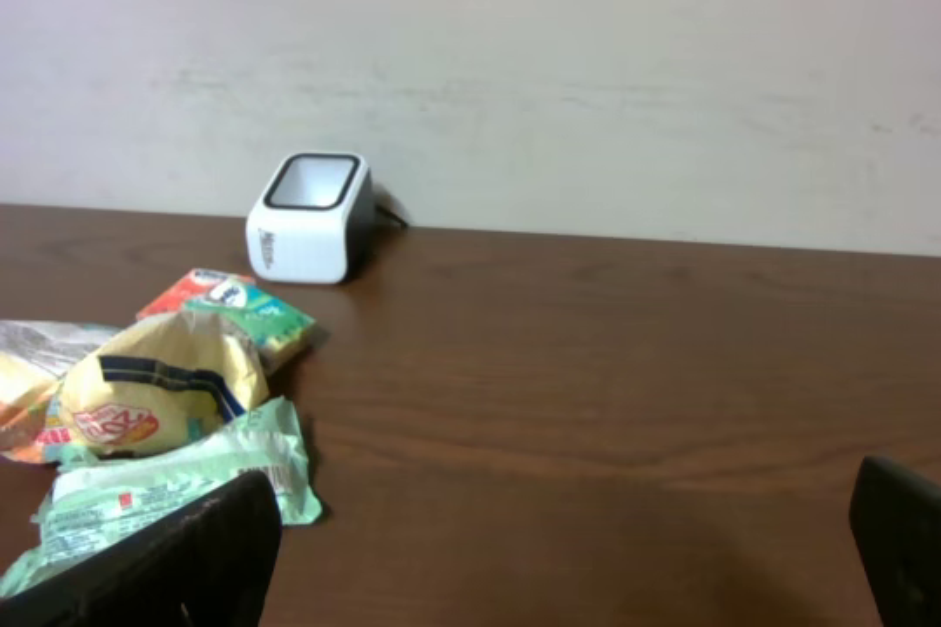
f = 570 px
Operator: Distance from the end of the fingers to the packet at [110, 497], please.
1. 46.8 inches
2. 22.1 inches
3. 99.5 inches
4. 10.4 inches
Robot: 4
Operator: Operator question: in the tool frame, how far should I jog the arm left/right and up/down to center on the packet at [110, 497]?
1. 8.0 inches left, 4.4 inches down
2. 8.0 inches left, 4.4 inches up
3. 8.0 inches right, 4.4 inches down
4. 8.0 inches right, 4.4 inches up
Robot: 1
